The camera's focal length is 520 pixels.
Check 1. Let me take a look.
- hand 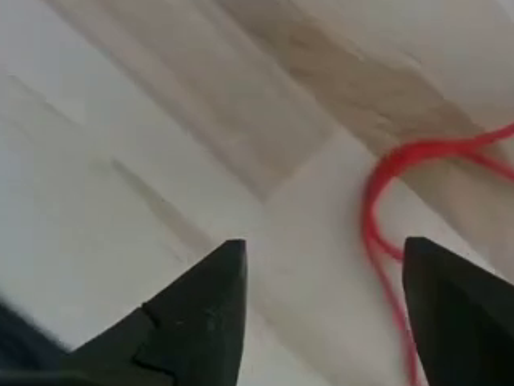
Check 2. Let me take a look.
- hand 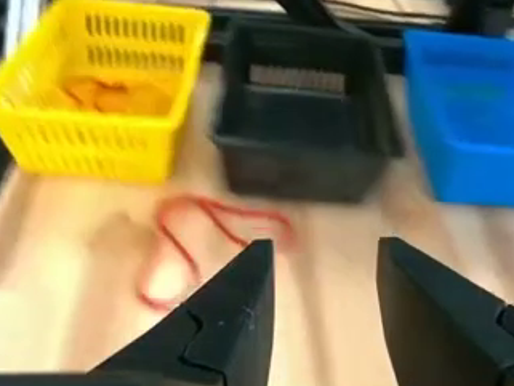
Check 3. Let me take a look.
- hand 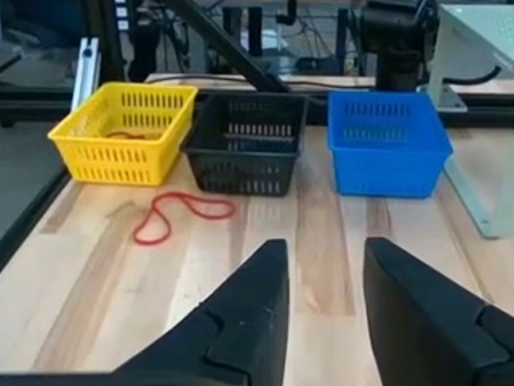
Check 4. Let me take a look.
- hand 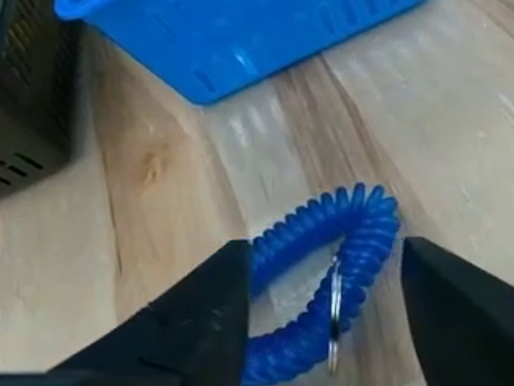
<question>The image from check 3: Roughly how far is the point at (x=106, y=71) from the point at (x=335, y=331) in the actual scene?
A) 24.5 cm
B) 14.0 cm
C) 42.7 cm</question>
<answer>C</answer>
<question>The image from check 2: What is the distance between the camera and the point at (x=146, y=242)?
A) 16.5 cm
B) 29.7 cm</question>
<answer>B</answer>
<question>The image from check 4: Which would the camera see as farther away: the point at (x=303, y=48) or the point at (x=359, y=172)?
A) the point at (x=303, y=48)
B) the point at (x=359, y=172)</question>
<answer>A</answer>
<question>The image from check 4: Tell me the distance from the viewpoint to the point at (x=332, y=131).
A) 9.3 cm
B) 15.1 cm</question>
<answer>B</answer>
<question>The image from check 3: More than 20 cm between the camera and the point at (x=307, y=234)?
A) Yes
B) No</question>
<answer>A</answer>
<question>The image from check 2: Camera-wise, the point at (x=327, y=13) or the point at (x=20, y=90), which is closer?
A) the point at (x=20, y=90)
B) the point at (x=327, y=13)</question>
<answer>A</answer>
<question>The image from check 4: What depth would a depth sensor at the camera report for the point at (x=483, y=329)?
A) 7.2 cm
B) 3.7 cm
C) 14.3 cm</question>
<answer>A</answer>
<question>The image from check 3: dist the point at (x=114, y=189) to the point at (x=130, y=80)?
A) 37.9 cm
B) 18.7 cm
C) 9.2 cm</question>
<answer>B</answer>
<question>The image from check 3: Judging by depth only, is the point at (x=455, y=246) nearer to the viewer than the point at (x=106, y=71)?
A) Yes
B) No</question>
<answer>A</answer>
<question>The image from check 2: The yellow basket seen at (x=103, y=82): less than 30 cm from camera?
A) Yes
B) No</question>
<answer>B</answer>
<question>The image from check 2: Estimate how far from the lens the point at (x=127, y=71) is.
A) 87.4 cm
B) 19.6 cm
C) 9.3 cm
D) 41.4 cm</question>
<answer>D</answer>
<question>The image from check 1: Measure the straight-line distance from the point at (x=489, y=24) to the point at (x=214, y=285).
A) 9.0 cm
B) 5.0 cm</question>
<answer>A</answer>
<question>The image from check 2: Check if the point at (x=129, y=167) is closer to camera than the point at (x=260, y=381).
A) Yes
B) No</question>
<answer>B</answer>
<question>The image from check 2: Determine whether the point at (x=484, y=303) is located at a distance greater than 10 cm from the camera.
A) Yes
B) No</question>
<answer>B</answer>
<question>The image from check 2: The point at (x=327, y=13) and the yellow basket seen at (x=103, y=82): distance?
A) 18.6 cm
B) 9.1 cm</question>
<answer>A</answer>
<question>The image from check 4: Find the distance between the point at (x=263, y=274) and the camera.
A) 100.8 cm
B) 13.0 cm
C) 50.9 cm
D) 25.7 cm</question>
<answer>B</answer>
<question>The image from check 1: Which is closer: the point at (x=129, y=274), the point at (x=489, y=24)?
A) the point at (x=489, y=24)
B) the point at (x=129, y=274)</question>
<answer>A</answer>
